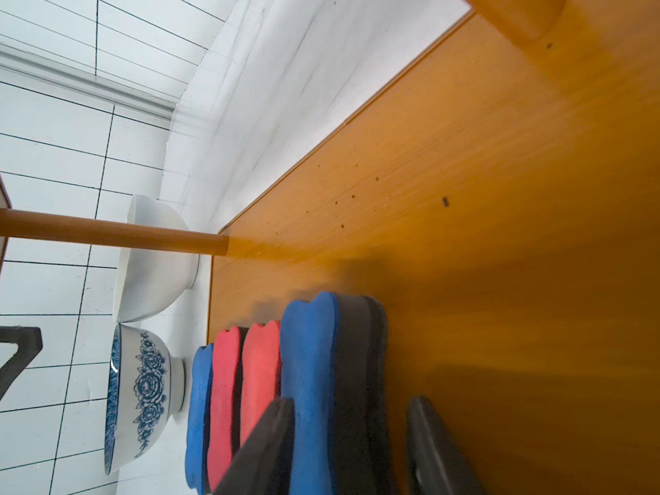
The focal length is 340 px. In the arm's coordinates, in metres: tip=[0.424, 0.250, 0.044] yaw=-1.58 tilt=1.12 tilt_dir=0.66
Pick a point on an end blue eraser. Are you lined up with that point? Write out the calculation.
End blue eraser: pixel (312, 366)
Spot straight below the gripper: (352, 417)
Offset right in the picture ≈ -0.014 m
Offset up in the picture ≈ 0.012 m
Picture right, in the arm's axes = (cos(yaw), sin(yaw)) = (cos(-1.58), sin(-1.58)) = (-0.009, -1.000)
Picture up, in the arm's axes = (-sin(yaw), cos(yaw)) = (1.000, -0.009)
Move = offset right · picture right + offset up · picture up = -0.014 · (-0.009, -1.000) + 0.012 · (1.000, -0.009) = (0.012, 0.014) m
New position = tip + move = (0.424, 0.250) + (0.012, 0.014) = (0.436, 0.264) m
Length of the move = √(0.012² + 0.014²) = 0.018 m
Lined up (within 0.02 m)? 0.018 < 0.02, so yes
